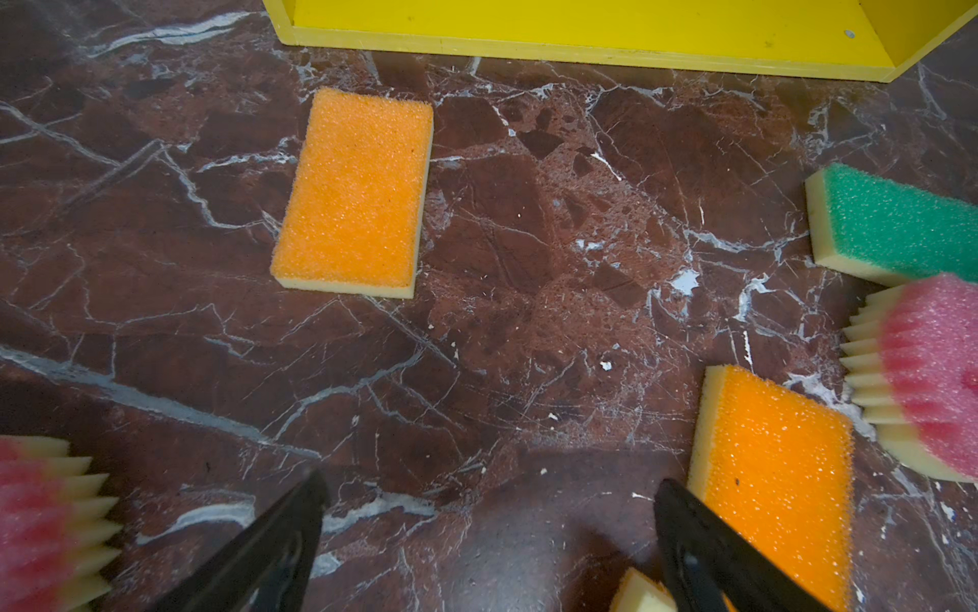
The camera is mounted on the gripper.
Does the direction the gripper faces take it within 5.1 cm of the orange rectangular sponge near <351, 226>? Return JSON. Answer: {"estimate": false}
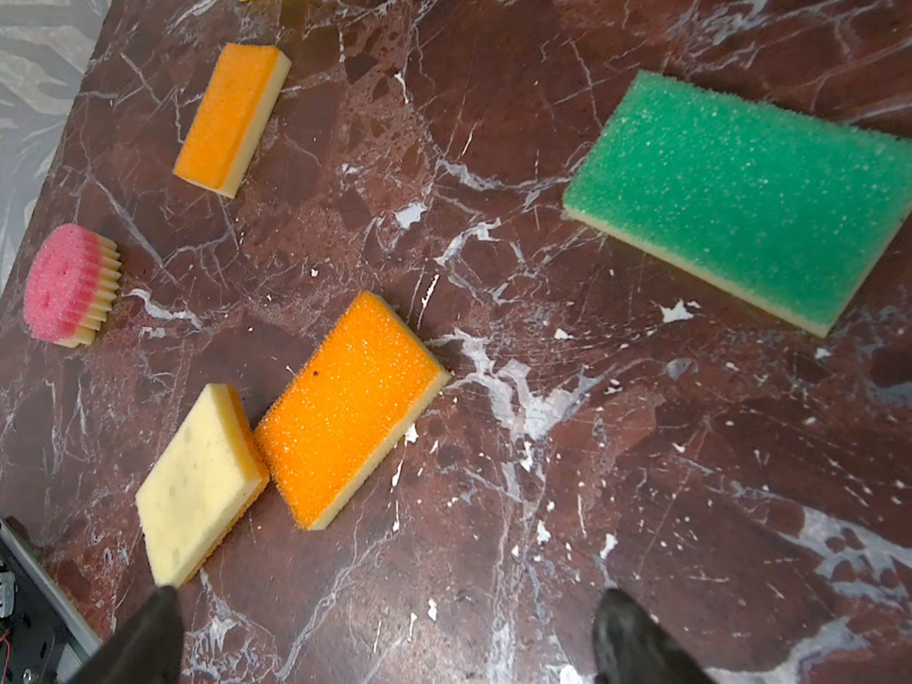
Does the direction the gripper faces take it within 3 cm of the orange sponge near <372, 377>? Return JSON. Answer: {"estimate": false}
